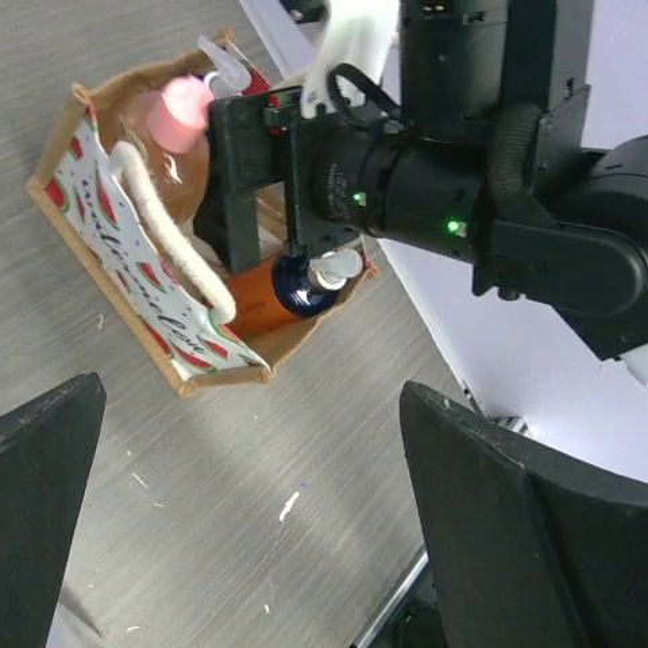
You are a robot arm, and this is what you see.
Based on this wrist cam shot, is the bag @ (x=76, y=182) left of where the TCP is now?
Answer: Yep.
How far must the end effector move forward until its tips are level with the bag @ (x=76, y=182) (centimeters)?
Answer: 24.6 cm.
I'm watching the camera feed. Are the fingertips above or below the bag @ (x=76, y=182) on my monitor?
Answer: Below.
